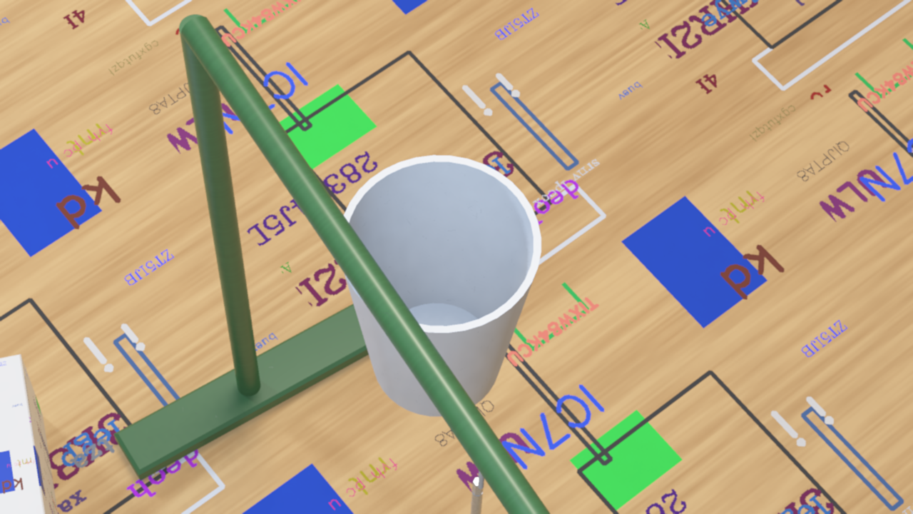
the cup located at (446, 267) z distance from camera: 96 cm
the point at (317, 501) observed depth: 122 cm
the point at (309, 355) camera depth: 125 cm
